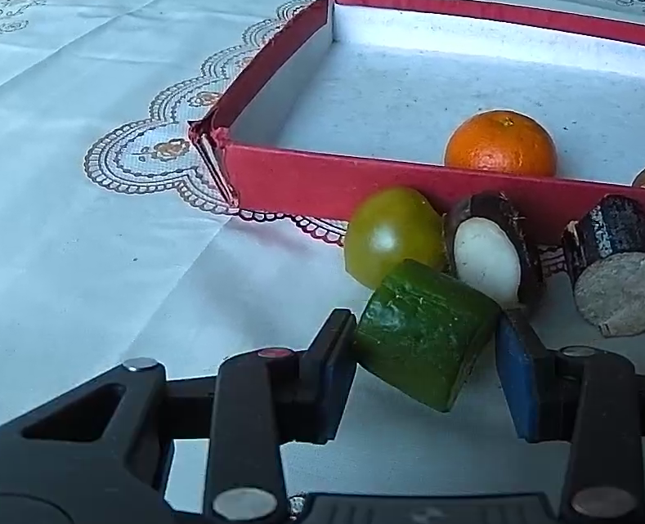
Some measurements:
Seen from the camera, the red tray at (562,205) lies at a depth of 19.8 centimetres.
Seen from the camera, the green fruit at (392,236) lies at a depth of 18.8 centimetres.
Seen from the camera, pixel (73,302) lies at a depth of 20.0 centimetres.
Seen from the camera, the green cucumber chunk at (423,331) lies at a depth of 13.6 centimetres.
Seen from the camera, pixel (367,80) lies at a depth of 32.9 centimetres.
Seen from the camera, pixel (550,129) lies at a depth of 28.7 centimetres.
